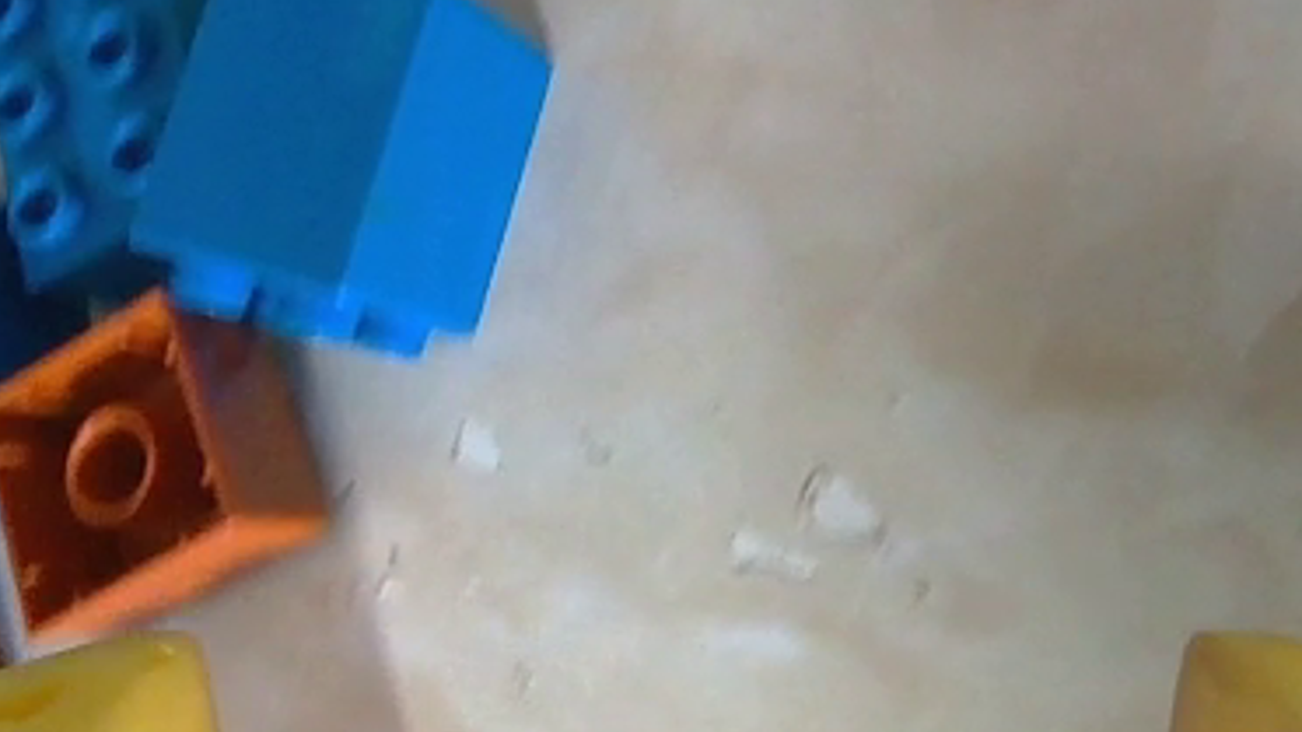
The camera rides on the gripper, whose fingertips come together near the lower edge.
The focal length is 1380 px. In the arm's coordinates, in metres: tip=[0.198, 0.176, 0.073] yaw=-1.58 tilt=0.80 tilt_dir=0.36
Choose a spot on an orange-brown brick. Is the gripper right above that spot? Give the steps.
Orange-brown brick: pixel (145, 446)
Spot straight below the gripper: (897, 654)
Gap right in the image ≈ -0.090 m
Gap up in the image ≈ 0.024 m
Image right, in the arm's axes = (cos(yaw), sin(yaw)) = (cos(-1.58), sin(-1.58)) = (-0.009, -1.000)
Image up, in the arm's axes = (-sin(yaw), cos(yaw)) = (1.000, -0.009)
Move = gap right × image right + gap up × image up = -0.090 × (-0.009, -1.000) + 0.024 × (1.000, -0.009) = (0.025, 0.090) m
New position = tip + move = (0.198, 0.176) + (0.025, 0.090) = (0.223, 0.266) m
Distance to move = √(0.025² + 0.090²) = 0.093 m
Lined up (within 0.02 m)? 0.093 ≥ 0.02, so no
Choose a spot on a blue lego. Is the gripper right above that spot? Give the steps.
Blue lego: pixel (355, 106)
Spot straight below the gripper: (897, 654)
Gap right in the image ≈ -0.052 m
Gap up in the image ≈ 0.060 m
Image right, in the arm's axes = (cos(yaw), sin(yaw)) = (cos(-1.58), sin(-1.58)) = (-0.009, -1.000)
Image up, in the arm's axes = (-sin(yaw), cos(yaw)) = (1.000, -0.009)
Move = gap right × image right + gap up × image up = -0.052 × (-0.009, -1.000) + 0.060 × (1.000, -0.009) = (0.060, 0.051) m
New position = tip + move = (0.198, 0.176) + (0.060, 0.051) = (0.258, 0.227) m
Distance to move = √(0.060² + 0.051²) = 0.079 m
Lined up (within 0.02 m)? 0.079 ≥ 0.02, so no
